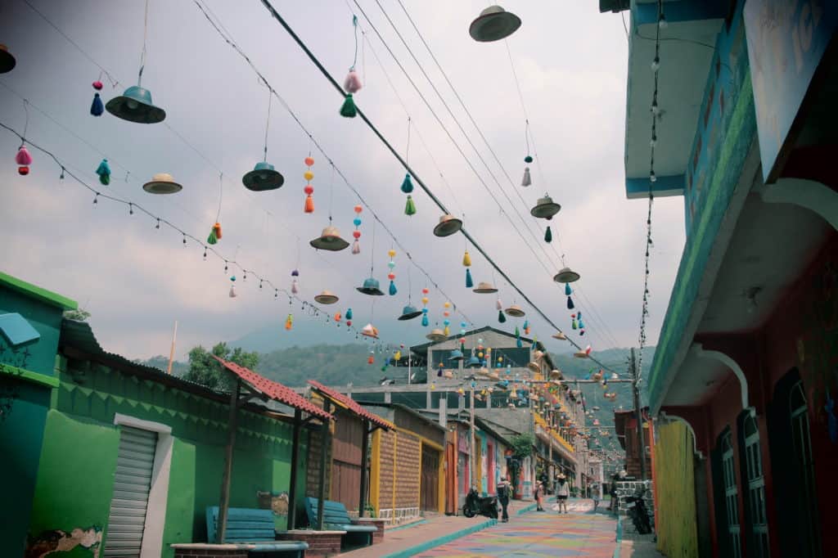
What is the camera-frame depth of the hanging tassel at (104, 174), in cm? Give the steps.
Edges: (101, 160), (108, 185)
Real size parallel to the image plane ≈ 32.2 cm
Size in the image = √((108 - 101)² + (185 - 160)²) = 26 px
Focal length ≈ 700 px
Distance = focal length · real size / size in the image = 700 · 32.2 / 26 = 866.9 cm
